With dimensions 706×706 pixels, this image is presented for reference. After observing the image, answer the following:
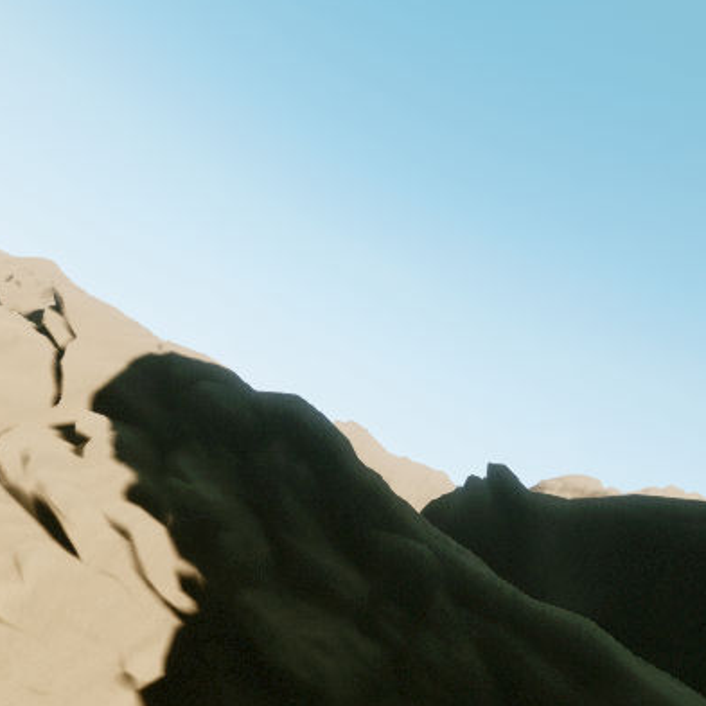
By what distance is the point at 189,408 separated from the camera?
32.0 ft

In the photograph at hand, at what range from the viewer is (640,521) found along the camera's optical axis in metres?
16.4

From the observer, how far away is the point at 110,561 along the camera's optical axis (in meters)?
6.55

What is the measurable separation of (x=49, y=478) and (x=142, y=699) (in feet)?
8.72

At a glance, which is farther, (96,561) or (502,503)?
(502,503)

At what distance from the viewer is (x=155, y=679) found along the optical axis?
6401 millimetres

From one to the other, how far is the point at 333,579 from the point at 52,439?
174 inches

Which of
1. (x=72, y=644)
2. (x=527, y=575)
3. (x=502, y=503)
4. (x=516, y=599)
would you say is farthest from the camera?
(x=502, y=503)

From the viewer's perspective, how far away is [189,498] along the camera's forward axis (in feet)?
24.4

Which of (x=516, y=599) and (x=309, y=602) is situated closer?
(x=309, y=602)

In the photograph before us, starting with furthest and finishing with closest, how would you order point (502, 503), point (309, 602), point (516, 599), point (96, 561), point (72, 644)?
point (502, 503) > point (516, 599) > point (309, 602) > point (96, 561) > point (72, 644)

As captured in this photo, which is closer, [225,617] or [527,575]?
[225,617]

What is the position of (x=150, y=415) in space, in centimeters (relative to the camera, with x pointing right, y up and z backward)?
(-333, -102, -911)

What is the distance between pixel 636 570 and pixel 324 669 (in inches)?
461

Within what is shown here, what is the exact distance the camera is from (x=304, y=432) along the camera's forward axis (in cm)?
1032

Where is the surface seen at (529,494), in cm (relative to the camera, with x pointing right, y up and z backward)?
(641, -525, -2254)

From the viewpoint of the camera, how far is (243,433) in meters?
9.98

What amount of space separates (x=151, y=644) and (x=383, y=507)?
16.2ft

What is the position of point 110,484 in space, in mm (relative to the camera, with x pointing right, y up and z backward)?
(-3139, -1684, -7198)

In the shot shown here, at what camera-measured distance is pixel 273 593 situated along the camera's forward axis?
7.43 meters

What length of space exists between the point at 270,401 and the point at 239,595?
4583 mm

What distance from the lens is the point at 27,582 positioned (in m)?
5.87

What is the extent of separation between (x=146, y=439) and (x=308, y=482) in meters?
2.68
